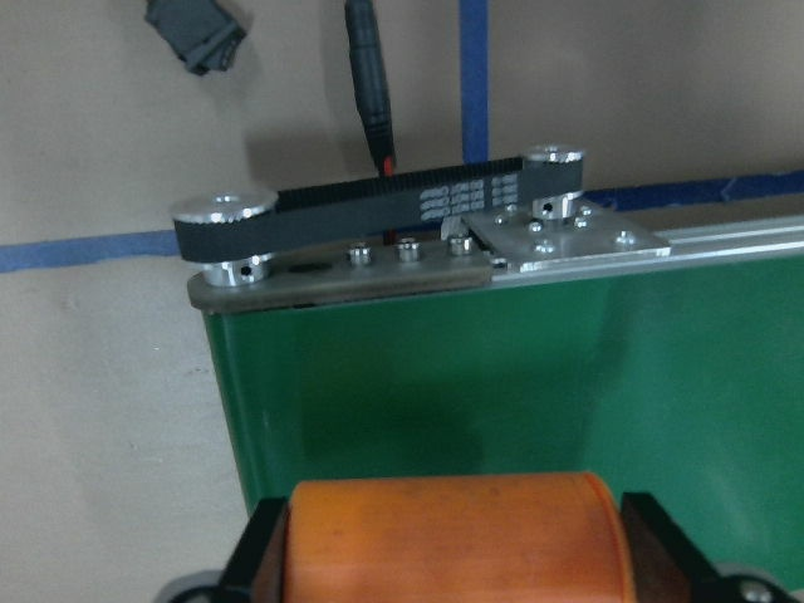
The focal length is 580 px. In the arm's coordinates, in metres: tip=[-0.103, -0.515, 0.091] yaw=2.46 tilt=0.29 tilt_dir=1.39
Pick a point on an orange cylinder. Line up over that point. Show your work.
Orange cylinder: pixel (500, 539)
Going straight down, the gripper lands at: (434, 460)
Offset right in the picture ≈ 0.006 m
Offset up in the picture ≈ 0.013 m (measured in the arm's xy plane; from this camera angle, the point appears below the landing spot)
Picture right, in the arm's axes = (cos(yaw), sin(yaw)) = (cos(2.46), sin(2.46)) = (-0.777, 0.630)
Picture up, in the arm's axes = (-sin(yaw), cos(yaw)) = (-0.630, -0.777)
Move = offset right · picture right + offset up · picture up = 0.006 · (-0.777, 0.630) + 0.013 · (-0.630, -0.777) = (-0.013, -0.006) m
Goal = tip + move = (-0.103, -0.515) + (-0.013, -0.006) = (-0.116, -0.521) m
Length of the move = √((-0.013)² + (-0.006)²) = 0.014 m
Lined up already (within 0.02 m)? 0.014 < 0.02, so yes
